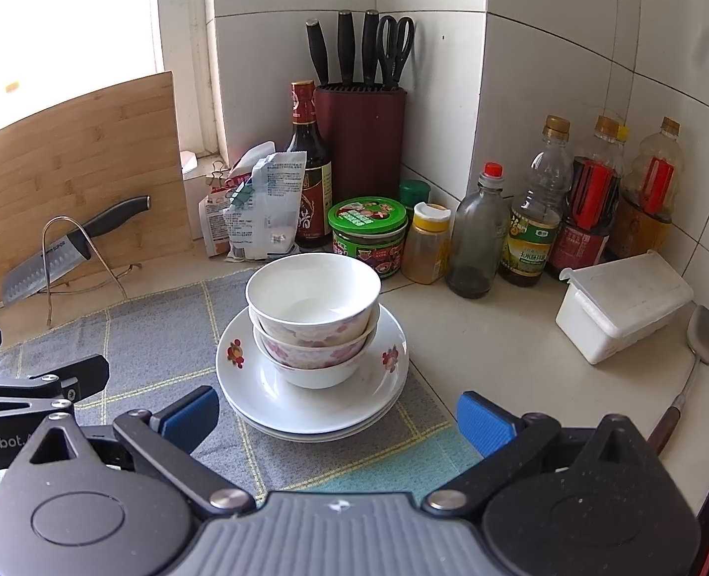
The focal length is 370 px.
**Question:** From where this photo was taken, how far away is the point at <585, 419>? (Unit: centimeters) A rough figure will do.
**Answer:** 32 centimeters.

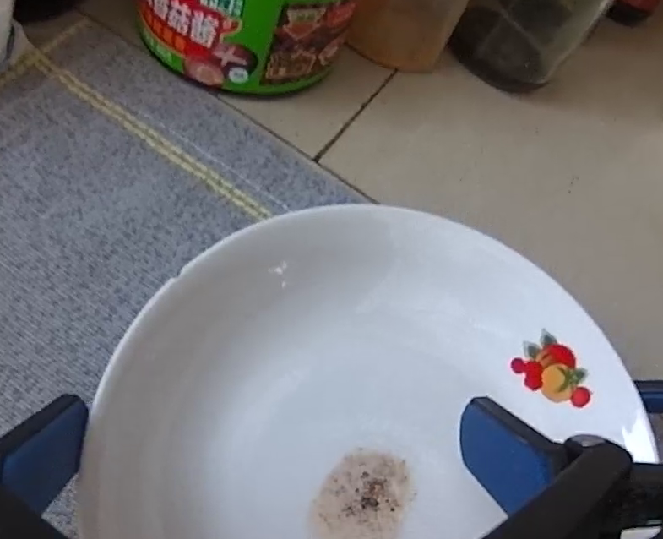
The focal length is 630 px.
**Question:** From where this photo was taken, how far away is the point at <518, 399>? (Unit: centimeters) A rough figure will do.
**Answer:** 20 centimeters.

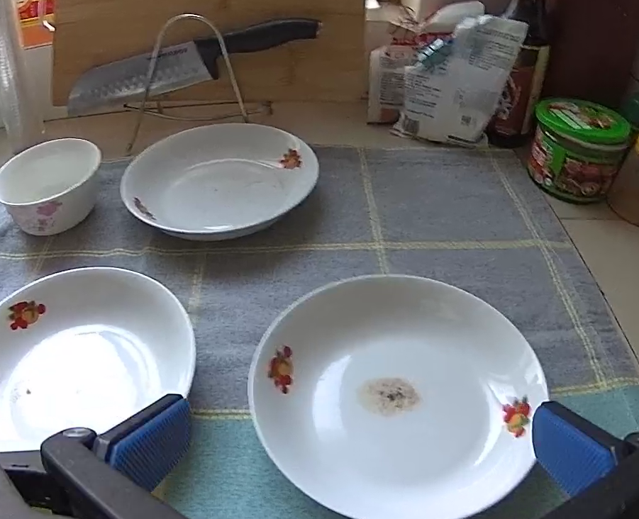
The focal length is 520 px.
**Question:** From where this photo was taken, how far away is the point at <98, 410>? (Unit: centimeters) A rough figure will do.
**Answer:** 32 centimeters.

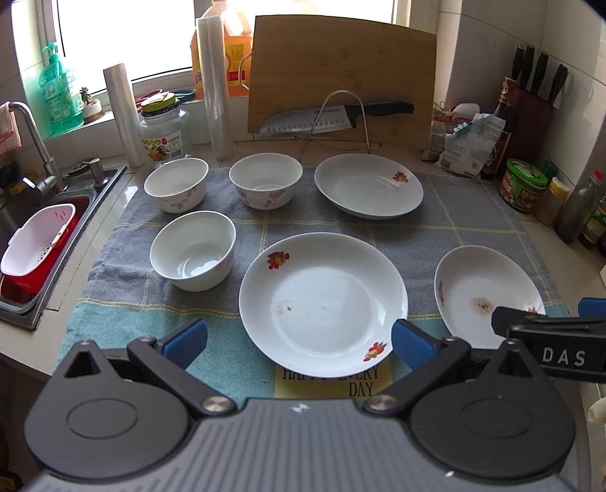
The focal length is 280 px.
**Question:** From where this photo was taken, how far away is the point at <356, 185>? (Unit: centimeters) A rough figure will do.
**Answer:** 48 centimeters.

